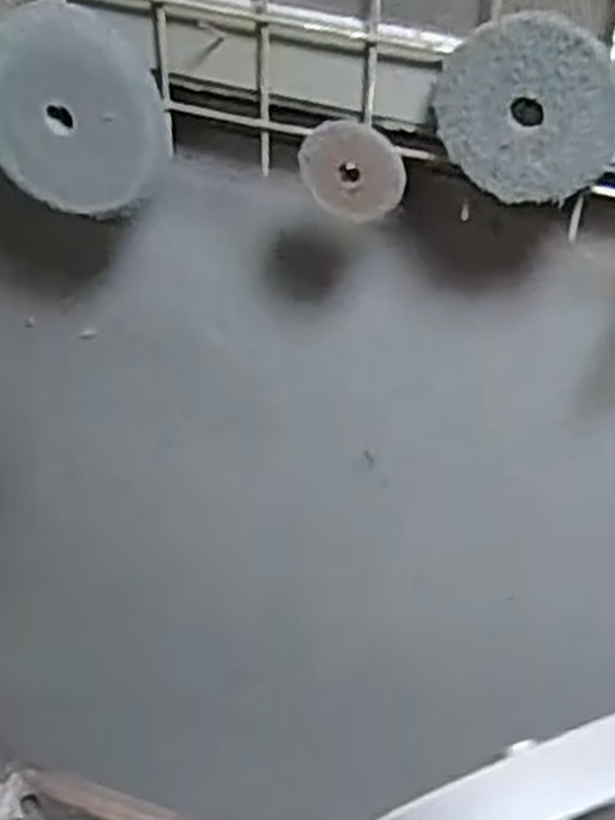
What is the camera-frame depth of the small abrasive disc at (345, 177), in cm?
52.1
